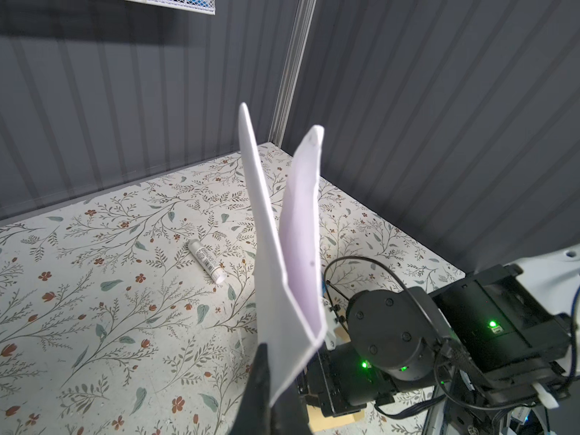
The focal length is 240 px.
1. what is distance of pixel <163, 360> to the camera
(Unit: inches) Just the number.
13.3
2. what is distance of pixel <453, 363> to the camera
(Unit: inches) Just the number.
7.7
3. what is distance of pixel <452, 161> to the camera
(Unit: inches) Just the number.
24.8
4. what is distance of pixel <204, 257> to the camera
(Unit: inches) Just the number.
17.7
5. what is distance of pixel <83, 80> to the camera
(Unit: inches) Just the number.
16.3
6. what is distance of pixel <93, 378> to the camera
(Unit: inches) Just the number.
11.8
